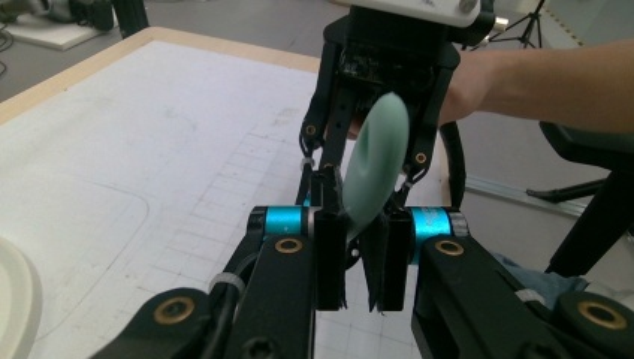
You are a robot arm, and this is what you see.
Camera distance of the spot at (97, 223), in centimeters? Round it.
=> 29 centimeters
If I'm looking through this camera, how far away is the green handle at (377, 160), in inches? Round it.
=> 3 inches
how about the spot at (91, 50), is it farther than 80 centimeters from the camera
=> yep
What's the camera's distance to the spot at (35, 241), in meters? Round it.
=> 0.27 meters
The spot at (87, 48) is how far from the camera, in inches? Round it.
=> 72 inches
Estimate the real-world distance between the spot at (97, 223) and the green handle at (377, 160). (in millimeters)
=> 302 millimeters
